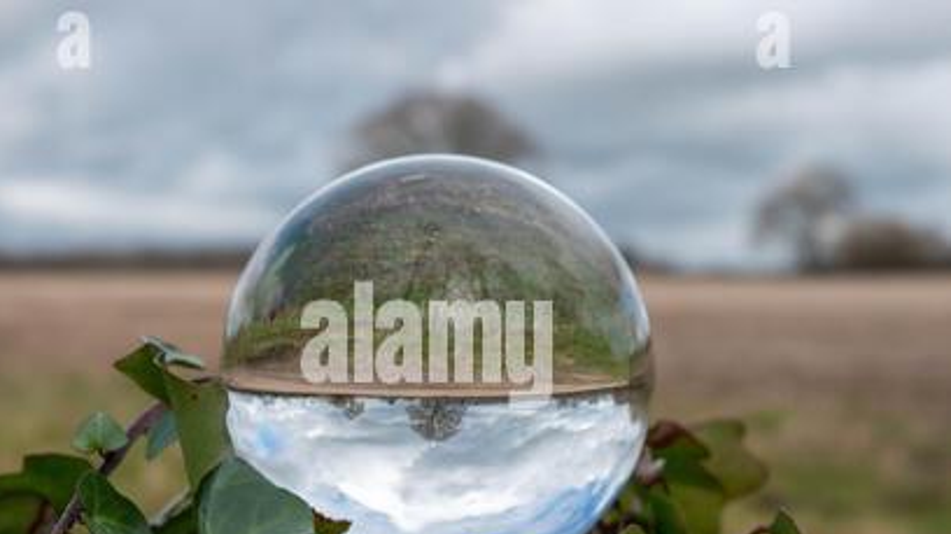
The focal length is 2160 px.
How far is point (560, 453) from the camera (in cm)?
41.4
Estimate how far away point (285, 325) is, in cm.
41.3
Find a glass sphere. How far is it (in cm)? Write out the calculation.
Position in the image: (441, 362)
Edge pixels: (236, 287), (642, 432)
Span in the image = sqrt((642 - 236)^2 + (432 - 287)^2) = 431 px
Actual span ≈ 8.2 cm
Distance from the camera = focal length * actual span / span in the image = 2160 * 8.2 / 431 = 41.1 cm
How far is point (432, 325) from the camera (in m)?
0.407
